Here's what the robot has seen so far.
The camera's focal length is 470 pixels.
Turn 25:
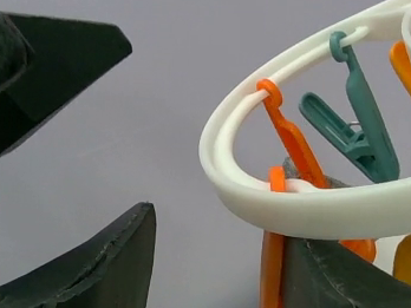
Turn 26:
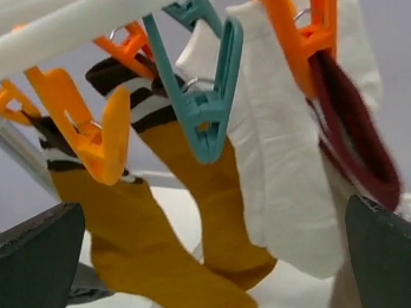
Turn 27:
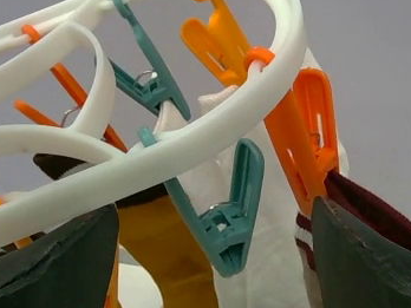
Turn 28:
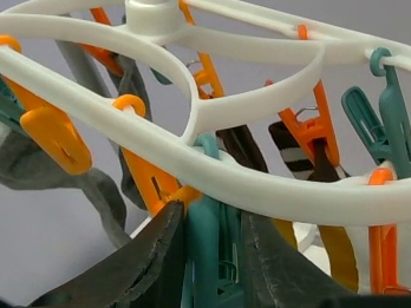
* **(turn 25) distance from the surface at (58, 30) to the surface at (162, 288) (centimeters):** 47.4
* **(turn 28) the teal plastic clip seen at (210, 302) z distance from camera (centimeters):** 14.2
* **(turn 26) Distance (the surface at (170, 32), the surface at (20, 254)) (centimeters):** 43.8
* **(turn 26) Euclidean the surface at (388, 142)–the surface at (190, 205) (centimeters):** 30.7
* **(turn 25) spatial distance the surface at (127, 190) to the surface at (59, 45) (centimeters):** 37.3
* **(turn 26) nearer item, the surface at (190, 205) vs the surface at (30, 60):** surface at (30, 60)
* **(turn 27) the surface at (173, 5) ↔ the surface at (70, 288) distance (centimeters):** 30.6
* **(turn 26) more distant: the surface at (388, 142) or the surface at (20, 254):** surface at (388, 142)
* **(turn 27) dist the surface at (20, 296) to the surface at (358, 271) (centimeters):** 6.5
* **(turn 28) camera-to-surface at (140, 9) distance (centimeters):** 20.3
